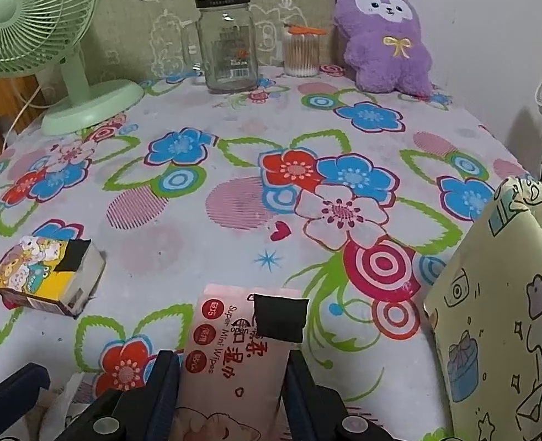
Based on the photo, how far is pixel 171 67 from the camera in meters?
0.553

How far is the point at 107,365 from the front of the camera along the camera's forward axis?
0.160 metres

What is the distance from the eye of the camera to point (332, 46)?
1.800ft

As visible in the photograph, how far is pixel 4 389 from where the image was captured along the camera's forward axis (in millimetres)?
94

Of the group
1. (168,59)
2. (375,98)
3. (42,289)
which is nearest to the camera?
(42,289)

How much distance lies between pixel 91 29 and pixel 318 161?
0.490 m

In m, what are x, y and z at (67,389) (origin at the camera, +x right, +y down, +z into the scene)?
(-0.112, 0.091, 0.146)

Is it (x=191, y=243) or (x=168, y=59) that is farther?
(x=168, y=59)

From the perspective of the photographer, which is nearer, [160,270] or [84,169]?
[160,270]

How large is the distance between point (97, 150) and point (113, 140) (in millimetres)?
24

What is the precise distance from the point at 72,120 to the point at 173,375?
17.66 inches

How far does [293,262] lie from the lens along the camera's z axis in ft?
0.703

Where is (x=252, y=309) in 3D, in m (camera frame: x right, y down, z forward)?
(-0.007, 0.033, 0.122)

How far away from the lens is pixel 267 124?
1.206 ft

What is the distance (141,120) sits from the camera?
407 mm

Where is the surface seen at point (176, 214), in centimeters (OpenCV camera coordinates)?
(-7.2, -0.6, 25.5)

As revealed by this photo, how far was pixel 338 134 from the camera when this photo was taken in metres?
0.348

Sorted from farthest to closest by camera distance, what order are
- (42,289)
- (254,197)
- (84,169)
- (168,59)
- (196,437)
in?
(168,59) → (84,169) → (254,197) → (42,289) → (196,437)

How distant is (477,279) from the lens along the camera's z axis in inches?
4.79

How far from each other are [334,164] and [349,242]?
0.325 ft

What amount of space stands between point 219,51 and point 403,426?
443 mm

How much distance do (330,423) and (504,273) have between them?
0.084m

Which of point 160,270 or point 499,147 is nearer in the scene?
point 160,270
